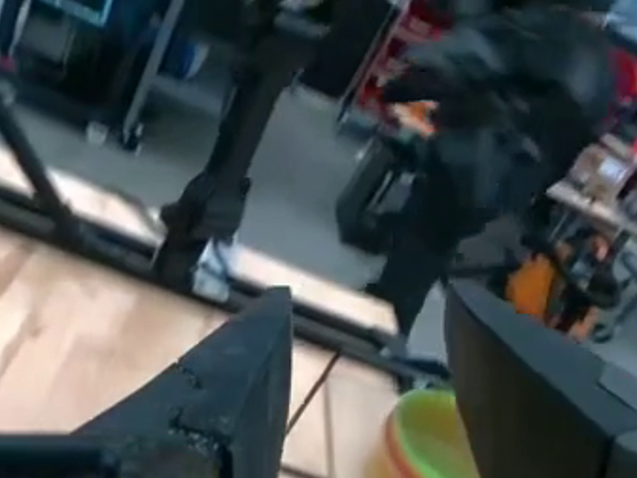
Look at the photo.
**Question:** Compute the depth of the point at x=150, y=67 in camera coordinates. In cm, please.
**Answer:** Around 288.6 cm.

**Question:** Say whether the point at x=218, y=16 is located less than 200 cm from the camera that shot this.
**Answer:** No

**Question:** How far is the point at x=581, y=48 from where the picture was taken in cm?
**Answer:** Depth: 44.1 cm.

**Question:** Range to the point at x=57, y=324 in cm?
**Answer:** It's about 69.7 cm away.

**Question:** Please report the distance between the lens and the point at x=515, y=346. In cm, please.
**Answer:** 8.0 cm or so.

**Question:** Seen from the camera, which is farther off, the point at x=6, y=180 or the point at x=152, y=46?
**Answer:** The point at x=152, y=46 is the farther one.

**Question:** How far is the point at x=152, y=46 away from the point at x=218, y=16 in cm?
**Answer:** My estimate is 46.2 cm.

